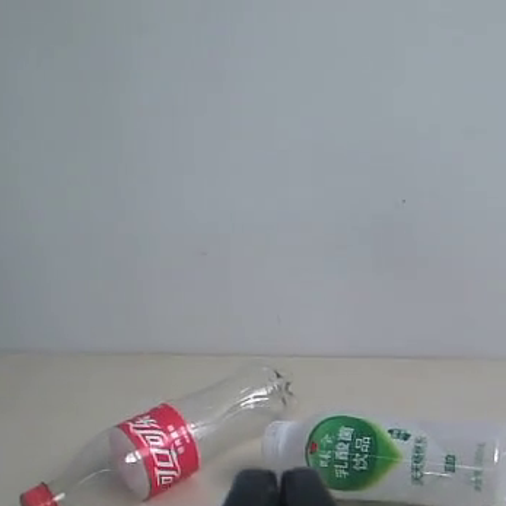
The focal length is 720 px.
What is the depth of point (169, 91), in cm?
72.4
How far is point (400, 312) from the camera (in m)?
0.74
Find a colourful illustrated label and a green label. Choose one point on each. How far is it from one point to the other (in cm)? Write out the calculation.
Colourful illustrated label: at (158, 433), depth: about 57.3 cm
Green label: at (350, 451), depth: about 49.7 cm
Difference in the image plane: about 14.6 cm
Depth difference = 57.3 - 49.7 = 7.6 cm
Total distance = sqrt(difference in the image plane^2 + depth difference^2) = sqrt(14.6^2 + 7.6^2) = 16.5 cm
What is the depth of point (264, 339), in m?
0.81
